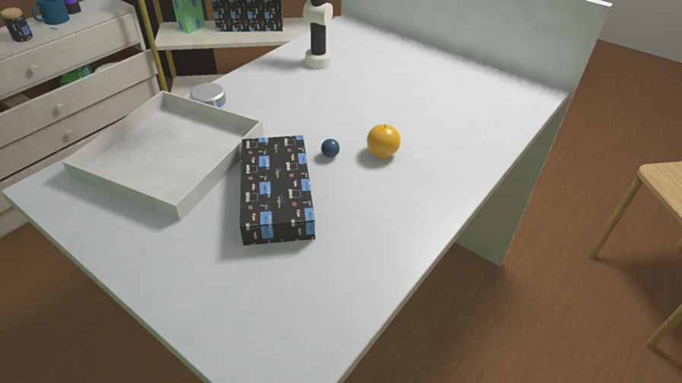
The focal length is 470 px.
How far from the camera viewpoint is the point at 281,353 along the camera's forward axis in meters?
0.715

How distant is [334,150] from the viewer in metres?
1.028

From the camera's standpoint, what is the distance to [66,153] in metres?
1.864

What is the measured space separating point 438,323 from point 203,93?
107.9 centimetres

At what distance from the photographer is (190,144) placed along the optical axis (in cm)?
107.4

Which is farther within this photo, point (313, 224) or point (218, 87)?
point (218, 87)

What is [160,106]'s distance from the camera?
1168 mm

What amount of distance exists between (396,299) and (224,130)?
0.591m

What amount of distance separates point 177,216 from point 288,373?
382mm

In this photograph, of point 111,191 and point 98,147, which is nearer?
point 111,191

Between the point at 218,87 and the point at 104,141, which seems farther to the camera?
the point at 218,87

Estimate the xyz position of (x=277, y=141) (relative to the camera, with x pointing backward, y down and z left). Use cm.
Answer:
(-100.7, -10.7, 13.6)

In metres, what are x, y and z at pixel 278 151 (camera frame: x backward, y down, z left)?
(-0.983, -0.084, 0.130)

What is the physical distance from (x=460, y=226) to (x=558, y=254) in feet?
3.779

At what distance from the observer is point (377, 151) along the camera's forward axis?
1025 millimetres

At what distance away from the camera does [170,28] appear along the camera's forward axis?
200.9 cm

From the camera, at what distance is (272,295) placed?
78.9cm

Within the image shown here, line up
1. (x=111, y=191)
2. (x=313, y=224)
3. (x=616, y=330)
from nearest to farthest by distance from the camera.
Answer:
(x=313, y=224), (x=111, y=191), (x=616, y=330)

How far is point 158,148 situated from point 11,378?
0.991 metres

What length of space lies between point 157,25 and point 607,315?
250.2 centimetres

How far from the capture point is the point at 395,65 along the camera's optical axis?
1.366 meters

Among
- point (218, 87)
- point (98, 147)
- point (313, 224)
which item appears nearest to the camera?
point (313, 224)

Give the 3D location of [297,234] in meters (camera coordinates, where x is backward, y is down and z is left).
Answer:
(-0.864, 0.079, 0.079)
